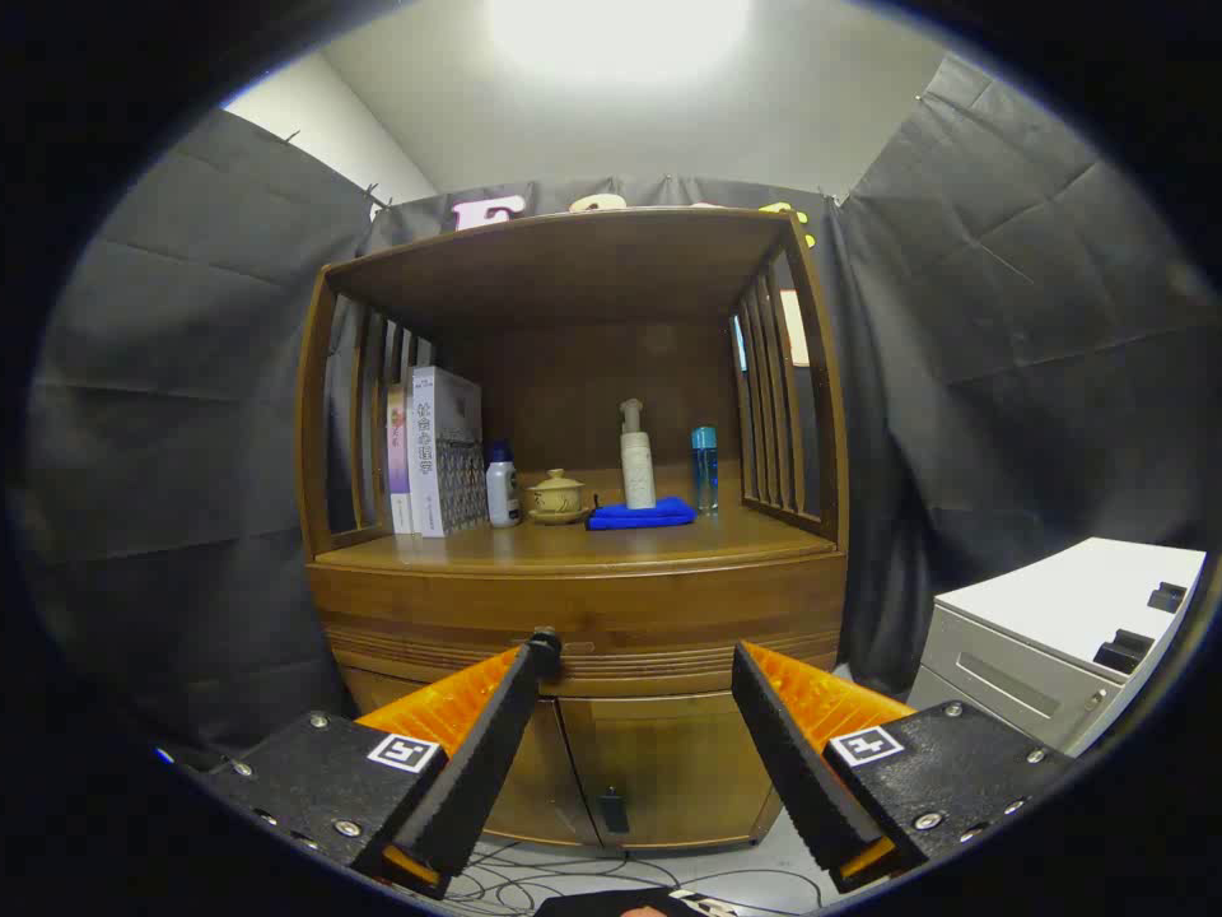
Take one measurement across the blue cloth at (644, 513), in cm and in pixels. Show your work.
Real size ≈ 13.2 cm
Endpoints: (588, 518), (693, 509)
Apparent size = sqrt((693 - 588)^2 + (518 - 509)^2) = 105 px
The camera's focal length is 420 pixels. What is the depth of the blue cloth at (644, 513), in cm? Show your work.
Depth = focal length * real size / apparent size = 420 * 13.2 / 105 = 52.8 cm
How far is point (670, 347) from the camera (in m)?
0.675
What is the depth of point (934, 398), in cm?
88.1
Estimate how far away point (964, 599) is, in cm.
37.2
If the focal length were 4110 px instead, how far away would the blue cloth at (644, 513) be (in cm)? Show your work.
Depth = focal length * real size / apparent size = 4110 * 13.2 / 105 = 516.7 cm
